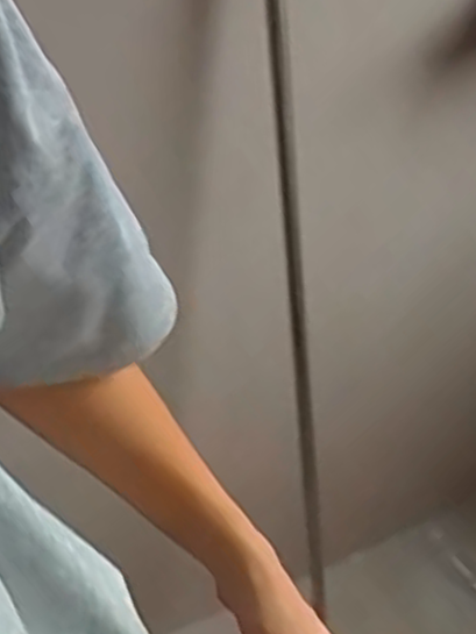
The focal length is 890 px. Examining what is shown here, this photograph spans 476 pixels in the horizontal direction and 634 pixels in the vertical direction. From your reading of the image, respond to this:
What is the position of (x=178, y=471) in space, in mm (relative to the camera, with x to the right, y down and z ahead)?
(-38, 100, 566)

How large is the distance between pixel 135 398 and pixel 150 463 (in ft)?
0.145

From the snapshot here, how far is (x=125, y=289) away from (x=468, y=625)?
157.1 cm

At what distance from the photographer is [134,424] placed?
548 millimetres

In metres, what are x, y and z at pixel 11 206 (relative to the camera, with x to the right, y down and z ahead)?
(-0.085, -0.040, 0.363)

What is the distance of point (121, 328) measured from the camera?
1.574 feet

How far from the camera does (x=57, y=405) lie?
1.737 ft

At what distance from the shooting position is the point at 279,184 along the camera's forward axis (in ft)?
3.407

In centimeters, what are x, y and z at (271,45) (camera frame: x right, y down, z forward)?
(3.8, -27.0, 96.8)

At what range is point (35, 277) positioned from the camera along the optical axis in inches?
15.82

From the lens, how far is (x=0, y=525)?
459 millimetres

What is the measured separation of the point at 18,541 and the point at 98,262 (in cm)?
15.3

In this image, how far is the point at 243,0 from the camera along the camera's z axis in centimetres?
95.0

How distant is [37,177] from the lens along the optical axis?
36.5 cm

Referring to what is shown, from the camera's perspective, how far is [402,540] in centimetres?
192.7
